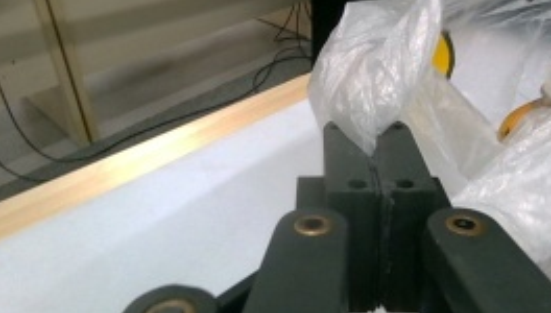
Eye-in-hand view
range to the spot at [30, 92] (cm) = 139.2
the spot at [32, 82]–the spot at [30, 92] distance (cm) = 3.3
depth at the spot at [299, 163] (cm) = 41.4
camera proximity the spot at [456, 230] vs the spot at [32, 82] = spot at [456, 230]
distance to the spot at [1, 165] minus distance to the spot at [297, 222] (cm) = 149.0
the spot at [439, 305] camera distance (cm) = 7.2
